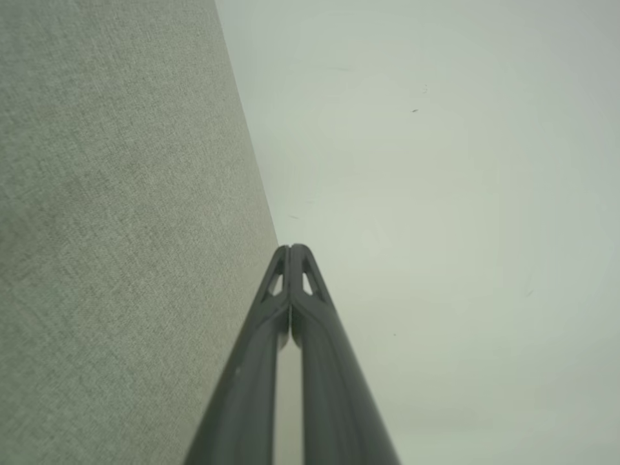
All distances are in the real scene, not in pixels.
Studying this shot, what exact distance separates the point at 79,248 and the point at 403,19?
1.609ft

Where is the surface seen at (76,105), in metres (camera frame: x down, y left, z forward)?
(-0.069, 0.126, 0.159)

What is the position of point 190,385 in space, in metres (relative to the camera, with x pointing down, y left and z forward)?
(0.119, 0.092, 0.230)

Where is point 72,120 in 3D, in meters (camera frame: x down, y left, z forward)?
(-0.060, 0.126, 0.156)

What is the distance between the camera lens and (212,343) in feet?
0.86

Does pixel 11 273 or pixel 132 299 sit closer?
pixel 11 273

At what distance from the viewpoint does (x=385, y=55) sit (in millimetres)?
457

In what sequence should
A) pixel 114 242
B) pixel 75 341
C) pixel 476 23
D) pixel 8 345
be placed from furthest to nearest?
pixel 476 23, pixel 114 242, pixel 75 341, pixel 8 345

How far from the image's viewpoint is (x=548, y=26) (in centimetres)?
42.7

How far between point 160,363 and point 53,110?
0.16m

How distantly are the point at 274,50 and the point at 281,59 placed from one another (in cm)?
1.7

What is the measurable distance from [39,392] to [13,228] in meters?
0.07

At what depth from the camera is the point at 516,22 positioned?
42.9cm

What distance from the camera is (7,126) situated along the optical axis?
121 mm

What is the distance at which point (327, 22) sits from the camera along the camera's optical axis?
1.502ft

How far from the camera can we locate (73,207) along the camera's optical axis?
0.15m

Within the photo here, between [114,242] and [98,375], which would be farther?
[114,242]

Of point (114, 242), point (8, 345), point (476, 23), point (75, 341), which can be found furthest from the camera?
point (476, 23)

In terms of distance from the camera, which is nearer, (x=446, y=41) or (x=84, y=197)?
(x=84, y=197)

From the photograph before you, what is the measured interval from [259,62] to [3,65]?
411mm

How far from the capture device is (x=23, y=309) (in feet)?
0.39

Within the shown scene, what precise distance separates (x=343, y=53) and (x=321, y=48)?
3.3 centimetres

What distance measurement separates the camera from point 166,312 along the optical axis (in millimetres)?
211
